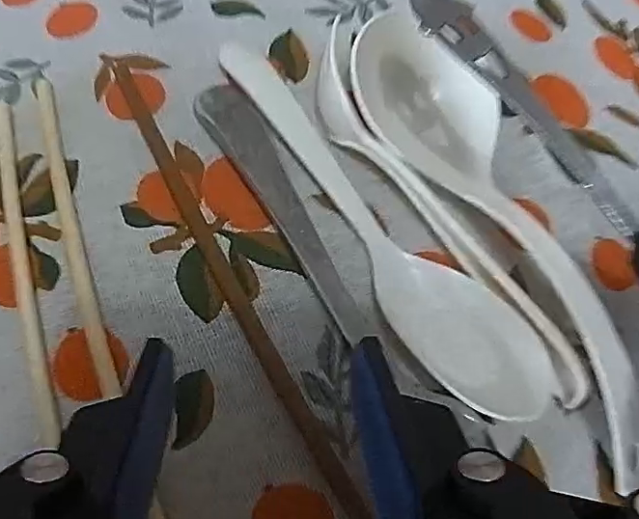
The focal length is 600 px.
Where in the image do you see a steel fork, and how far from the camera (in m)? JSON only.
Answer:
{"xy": [286, 207], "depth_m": 0.179}

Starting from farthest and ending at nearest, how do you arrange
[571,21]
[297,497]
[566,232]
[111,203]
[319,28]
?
[571,21] > [319,28] > [566,232] > [111,203] > [297,497]

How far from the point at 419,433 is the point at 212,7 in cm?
18.5

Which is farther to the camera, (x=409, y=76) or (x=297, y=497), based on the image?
(x=409, y=76)

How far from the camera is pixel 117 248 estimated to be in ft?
0.55

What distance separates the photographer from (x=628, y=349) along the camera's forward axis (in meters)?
0.18

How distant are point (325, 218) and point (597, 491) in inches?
4.71

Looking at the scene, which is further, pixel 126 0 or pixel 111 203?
pixel 126 0

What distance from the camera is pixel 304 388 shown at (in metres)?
0.16

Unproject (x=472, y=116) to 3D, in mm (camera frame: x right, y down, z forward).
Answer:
(53, -48, 193)

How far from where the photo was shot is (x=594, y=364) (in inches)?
5.98

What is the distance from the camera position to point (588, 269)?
18.9 centimetres

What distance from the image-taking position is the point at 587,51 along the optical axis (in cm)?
24.3

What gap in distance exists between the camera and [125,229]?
0.554ft

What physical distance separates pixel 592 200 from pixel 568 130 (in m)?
0.03

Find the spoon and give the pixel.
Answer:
(517, 92)

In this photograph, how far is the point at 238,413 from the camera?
0.497ft

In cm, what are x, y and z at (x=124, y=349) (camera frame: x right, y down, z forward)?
(-5.2, 2.5, 15.4)

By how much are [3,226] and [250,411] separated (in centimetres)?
9.3

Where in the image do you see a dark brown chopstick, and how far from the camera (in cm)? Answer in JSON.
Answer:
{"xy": [220, 268], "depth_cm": 16.9}
